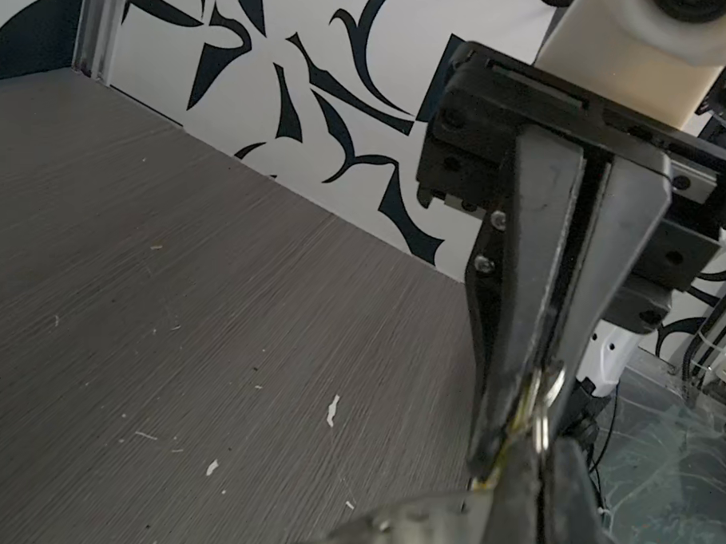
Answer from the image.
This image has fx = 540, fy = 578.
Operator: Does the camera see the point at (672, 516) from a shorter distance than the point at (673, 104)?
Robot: no
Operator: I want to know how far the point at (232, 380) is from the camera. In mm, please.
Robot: 592 mm
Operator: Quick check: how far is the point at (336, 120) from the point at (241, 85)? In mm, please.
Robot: 153 mm
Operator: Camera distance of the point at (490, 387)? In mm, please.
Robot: 123 mm
